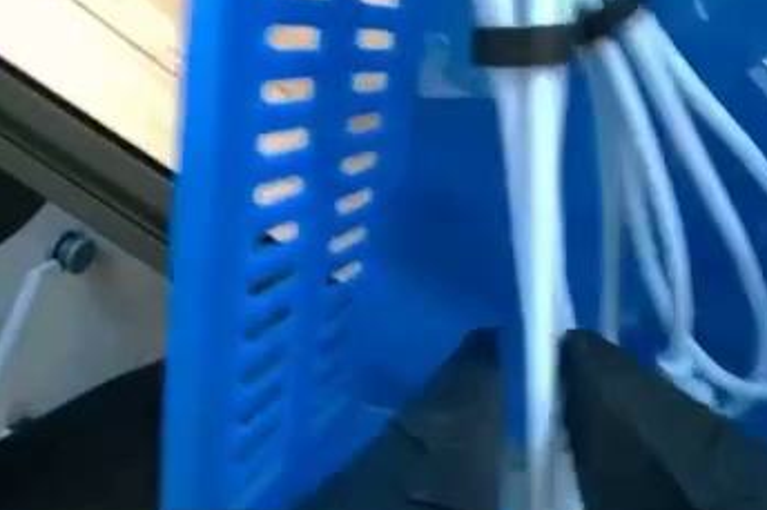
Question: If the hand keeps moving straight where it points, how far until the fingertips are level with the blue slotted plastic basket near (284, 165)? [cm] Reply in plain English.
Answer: Looking down the gripper's axis, the fingertips are behind the blue slotted plastic basket near (284, 165) by 1 cm.

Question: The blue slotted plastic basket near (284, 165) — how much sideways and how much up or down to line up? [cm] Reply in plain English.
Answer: Lining the jaws up with the blue slotted plastic basket near (284, 165) requires a translation of 4 cm left and 3 cm up.

